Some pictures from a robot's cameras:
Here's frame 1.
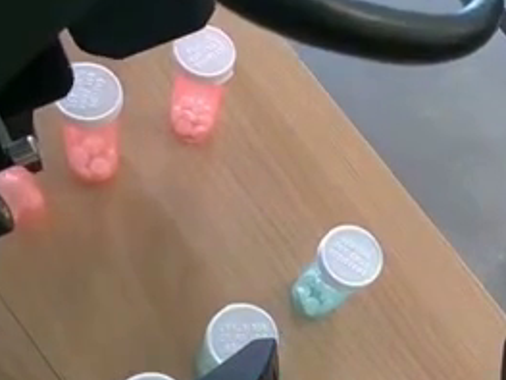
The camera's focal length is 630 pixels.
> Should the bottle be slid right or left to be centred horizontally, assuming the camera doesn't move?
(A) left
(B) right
(A) left
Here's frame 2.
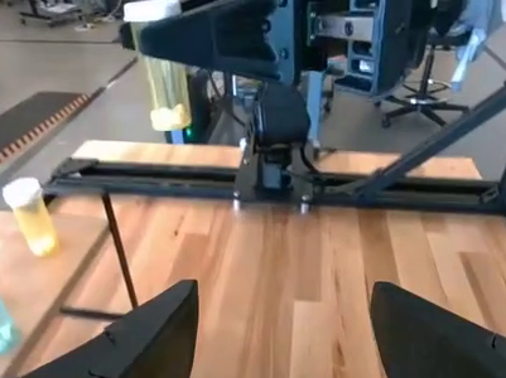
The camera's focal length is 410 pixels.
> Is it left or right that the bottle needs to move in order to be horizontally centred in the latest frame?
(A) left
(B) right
(B) right
